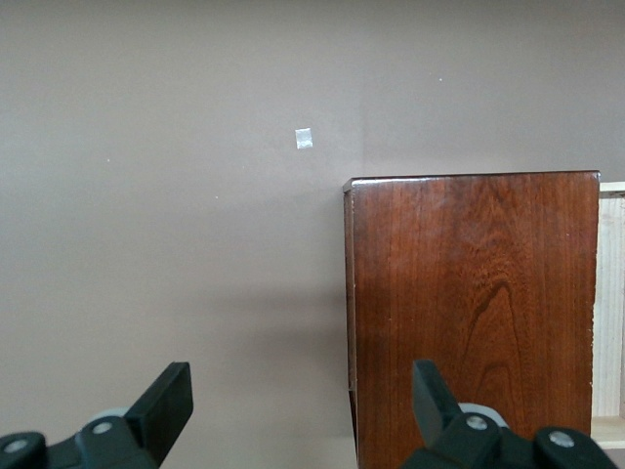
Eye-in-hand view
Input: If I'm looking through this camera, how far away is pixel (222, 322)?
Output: The z-distance from the camera to pixel (222, 322) is 622 mm.
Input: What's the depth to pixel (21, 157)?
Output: Pixel (21, 157) is at a depth of 601 mm.
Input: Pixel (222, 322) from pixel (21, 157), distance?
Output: Going straight from pixel (222, 322) to pixel (21, 157) covers 416 mm.
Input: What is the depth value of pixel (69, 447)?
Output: The depth of pixel (69, 447) is 105 mm.
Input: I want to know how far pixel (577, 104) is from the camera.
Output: The distance between the camera and pixel (577, 104) comes out to 579 mm.
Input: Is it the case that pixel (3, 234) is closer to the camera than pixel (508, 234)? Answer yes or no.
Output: no
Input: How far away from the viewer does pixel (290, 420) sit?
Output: In camera coordinates, pixel (290, 420) has a depth of 636 mm.
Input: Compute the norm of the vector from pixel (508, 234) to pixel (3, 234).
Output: The actual distance between pixel (508, 234) and pixel (3, 234) is close to 745 mm.
